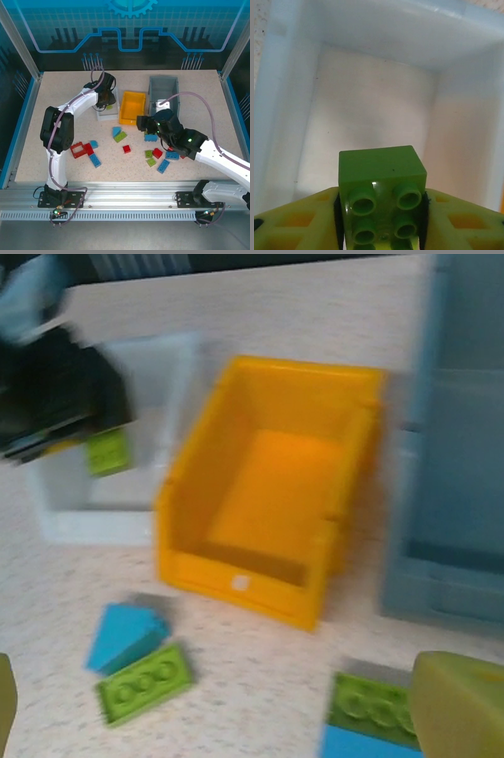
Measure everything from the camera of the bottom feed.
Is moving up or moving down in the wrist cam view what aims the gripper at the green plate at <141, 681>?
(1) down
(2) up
1
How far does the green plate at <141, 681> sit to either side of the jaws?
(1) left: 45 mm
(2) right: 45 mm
1
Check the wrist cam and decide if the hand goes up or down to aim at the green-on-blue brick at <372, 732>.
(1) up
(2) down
2
